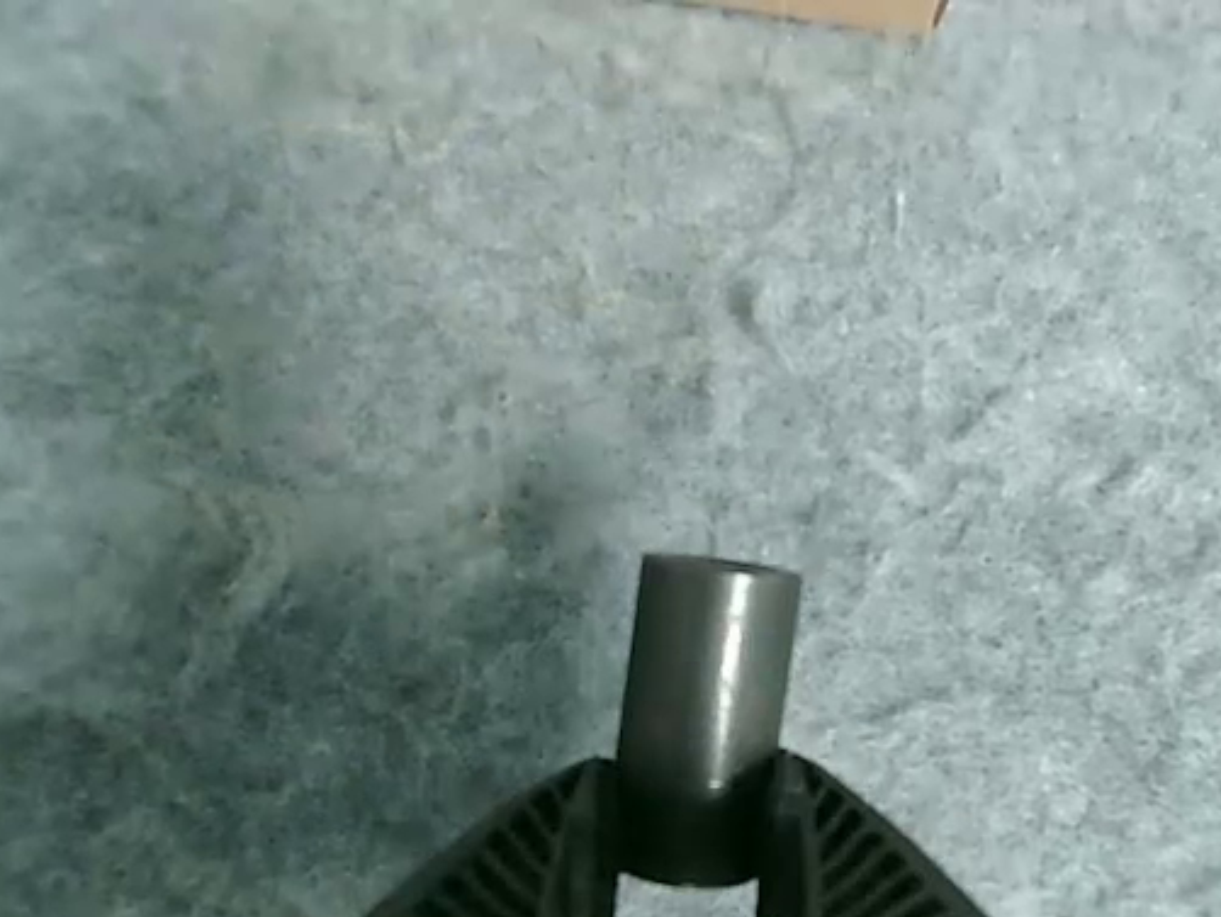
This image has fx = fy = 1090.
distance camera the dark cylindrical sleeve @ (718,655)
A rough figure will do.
Approx. 121 mm
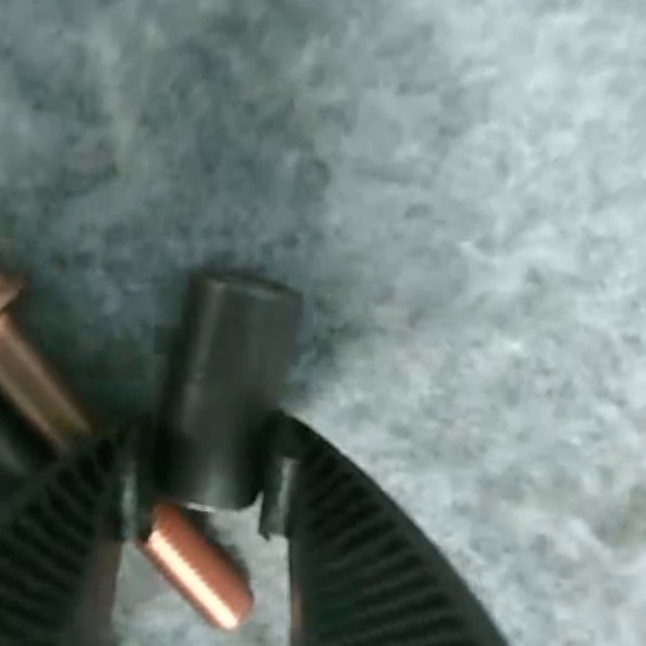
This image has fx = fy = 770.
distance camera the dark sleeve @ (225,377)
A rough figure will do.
Approx. 110 mm
